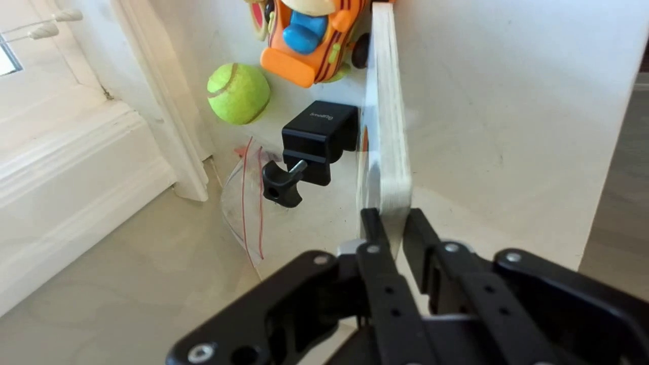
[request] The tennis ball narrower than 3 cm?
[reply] No.
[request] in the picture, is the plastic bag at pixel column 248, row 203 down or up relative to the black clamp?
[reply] down
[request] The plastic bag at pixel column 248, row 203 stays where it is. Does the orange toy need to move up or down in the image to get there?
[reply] down
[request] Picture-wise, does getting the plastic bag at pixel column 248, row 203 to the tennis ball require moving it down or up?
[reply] up
